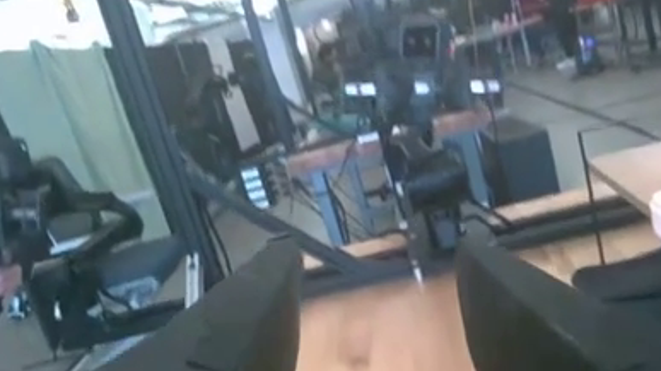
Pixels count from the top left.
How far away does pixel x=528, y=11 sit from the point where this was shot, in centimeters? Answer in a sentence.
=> The camera is separated from pixel x=528, y=11 by 462.0 centimeters.
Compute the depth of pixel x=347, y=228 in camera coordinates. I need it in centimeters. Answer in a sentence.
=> In camera coordinates, pixel x=347, y=228 has a depth of 227.7 centimeters.
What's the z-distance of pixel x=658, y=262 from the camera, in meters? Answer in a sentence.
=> Pixel x=658, y=262 is at a depth of 0.575 meters.
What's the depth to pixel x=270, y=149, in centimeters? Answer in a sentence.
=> The distance between the lens and pixel x=270, y=149 is 234.3 centimeters.
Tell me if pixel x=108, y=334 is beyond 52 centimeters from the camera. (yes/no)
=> Yes
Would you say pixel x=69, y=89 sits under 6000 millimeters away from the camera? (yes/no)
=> Yes
